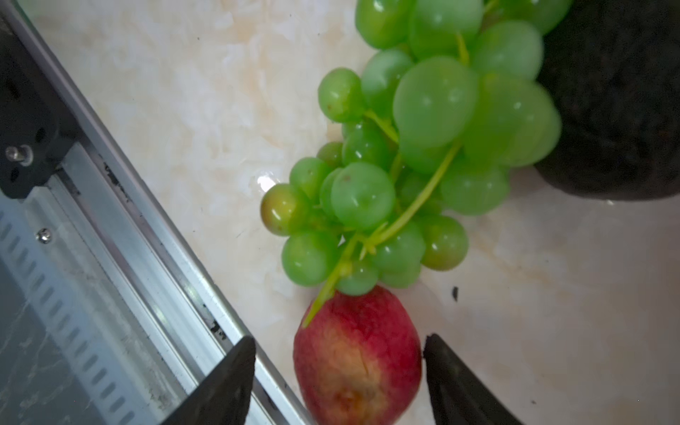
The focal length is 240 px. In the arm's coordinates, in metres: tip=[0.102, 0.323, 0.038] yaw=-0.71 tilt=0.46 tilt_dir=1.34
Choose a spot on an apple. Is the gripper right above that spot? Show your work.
Apple: pixel (357, 361)
Where the gripper would land: (335, 348)
Gap right in the picture ~ 0.010 m
Gap up in the picture ~ 0.005 m (measured parallel to the ground, though from here the point appears below the landing spot)
Picture right, in the arm's axes = (cos(yaw), sin(yaw)) = (cos(-0.71), sin(-0.71)) = (0.758, -0.652)
Picture up, in the arm's axes = (-sin(yaw), cos(yaw)) = (0.652, 0.758)
Move = gap right * picture right + gap up * picture up = 0.010 * (0.758, -0.652) + 0.005 * (0.652, 0.758) = (0.011, -0.003) m
Target = tip + move = (0.102, 0.323) + (0.011, -0.003) = (0.113, 0.320) m
Distance to move = sqrt(0.011**2 + (-0.003)**2) = 0.011 m
Lined up (within 0.02 m)? 0.011 < 0.02, so yes
